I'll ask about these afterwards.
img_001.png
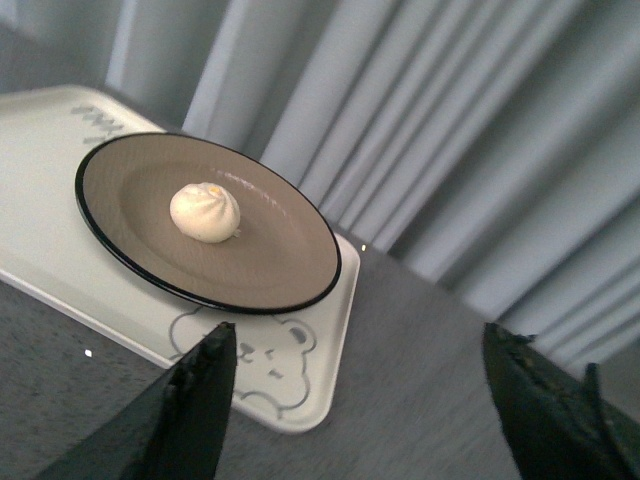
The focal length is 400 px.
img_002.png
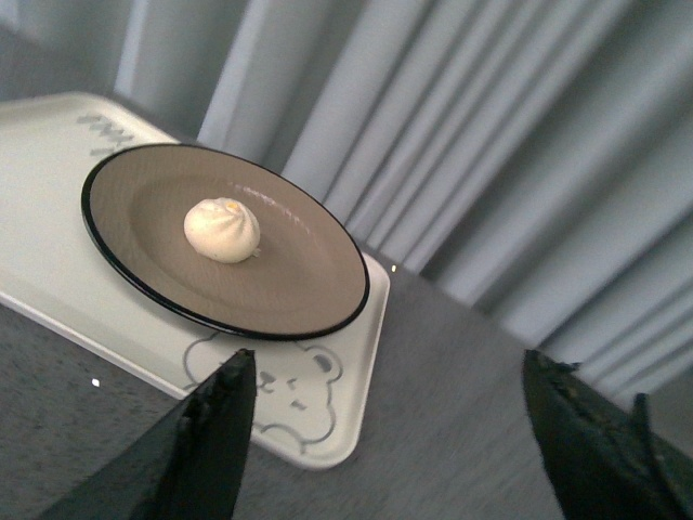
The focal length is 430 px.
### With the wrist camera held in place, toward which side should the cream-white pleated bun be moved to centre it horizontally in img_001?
right

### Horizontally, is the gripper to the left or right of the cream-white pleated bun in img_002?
right

